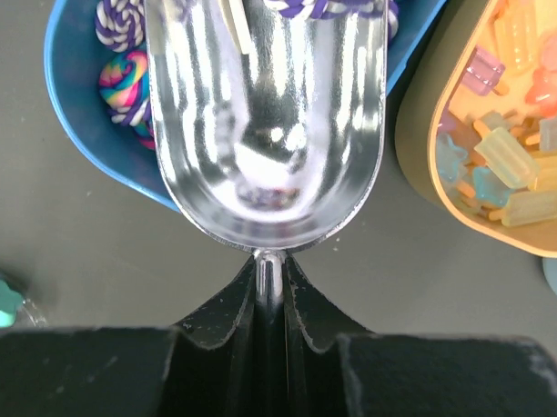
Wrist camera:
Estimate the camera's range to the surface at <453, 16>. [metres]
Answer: The camera is 0.135 m from the surface at <453, 16>.
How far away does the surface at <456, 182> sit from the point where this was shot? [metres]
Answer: Somewhere near 0.154 m.
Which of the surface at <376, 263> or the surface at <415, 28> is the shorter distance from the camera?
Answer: The surface at <415, 28> is in front.
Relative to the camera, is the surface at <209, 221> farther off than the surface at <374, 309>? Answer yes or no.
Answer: No
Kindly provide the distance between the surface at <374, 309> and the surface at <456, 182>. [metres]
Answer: I'd say 0.080 m.
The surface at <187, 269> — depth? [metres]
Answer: About 0.177 m.
